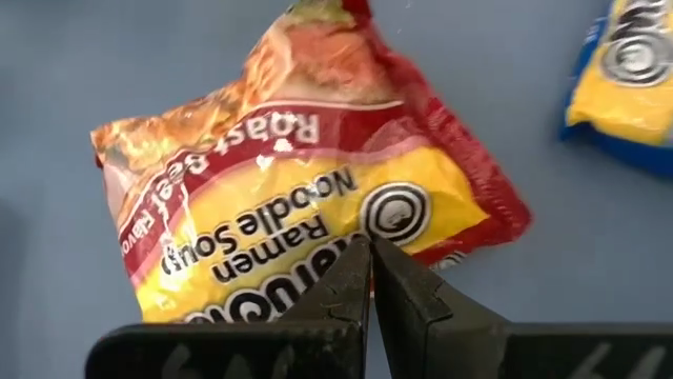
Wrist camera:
Which one is deeper in the image, the spot at (238, 298) or the spot at (87, 37)? The farther one is the spot at (87, 37).
whether the spot at (555, 98) is farther from the viewer than the spot at (188, 115)
Reply YES or NO. YES
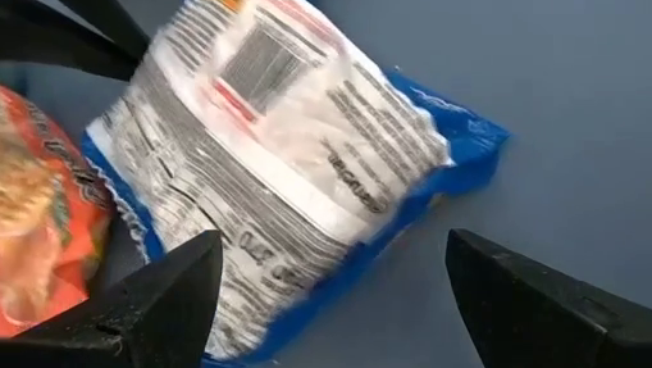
Which one is deeper in the image, the spot at (399, 64) or the spot at (423, 362)? The farther one is the spot at (399, 64).
whether the spot at (620, 154) is farther from the viewer than the spot at (203, 200)
Reply YES or NO. NO
